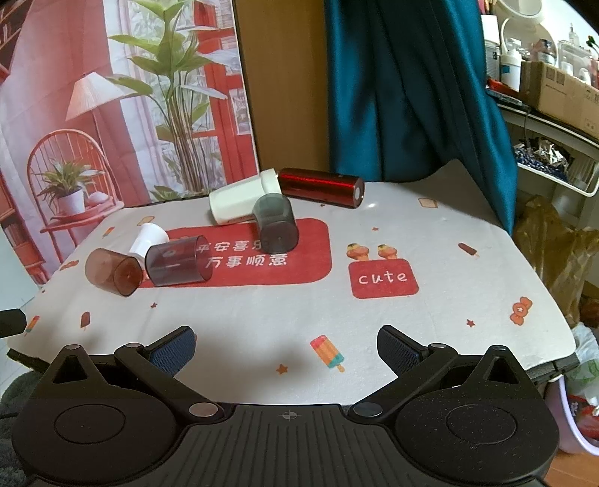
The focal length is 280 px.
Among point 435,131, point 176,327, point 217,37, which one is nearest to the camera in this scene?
point 176,327

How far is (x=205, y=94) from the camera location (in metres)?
0.673

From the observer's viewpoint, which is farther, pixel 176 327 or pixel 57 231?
pixel 57 231

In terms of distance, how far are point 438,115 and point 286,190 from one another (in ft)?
1.184

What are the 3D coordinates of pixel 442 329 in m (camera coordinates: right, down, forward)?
(0.191, 0.086, 0.308)

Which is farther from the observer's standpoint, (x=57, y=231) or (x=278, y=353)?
(x=57, y=231)

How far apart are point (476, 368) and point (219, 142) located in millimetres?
852

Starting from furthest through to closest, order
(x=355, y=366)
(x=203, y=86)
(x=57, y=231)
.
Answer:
(x=57, y=231) > (x=203, y=86) > (x=355, y=366)

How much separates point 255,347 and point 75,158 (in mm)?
915

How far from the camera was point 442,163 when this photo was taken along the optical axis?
0.577 m

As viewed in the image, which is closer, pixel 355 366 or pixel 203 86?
pixel 355 366

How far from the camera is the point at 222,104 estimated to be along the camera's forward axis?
702 millimetres

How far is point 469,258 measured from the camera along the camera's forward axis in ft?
1.332

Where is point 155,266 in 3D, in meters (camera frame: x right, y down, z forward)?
(-0.207, 0.008, 0.394)

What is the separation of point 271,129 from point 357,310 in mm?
579

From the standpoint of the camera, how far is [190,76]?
63.0cm

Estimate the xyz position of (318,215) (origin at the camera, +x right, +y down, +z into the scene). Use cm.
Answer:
(5.3, -8.9, 53.7)

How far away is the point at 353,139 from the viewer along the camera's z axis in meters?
0.563

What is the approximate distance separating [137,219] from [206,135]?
32.6 cm

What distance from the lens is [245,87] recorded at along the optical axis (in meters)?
0.679

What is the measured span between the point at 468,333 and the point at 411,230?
23.4 centimetres

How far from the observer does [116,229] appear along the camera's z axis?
60.2cm

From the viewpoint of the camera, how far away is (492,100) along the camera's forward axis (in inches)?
12.71
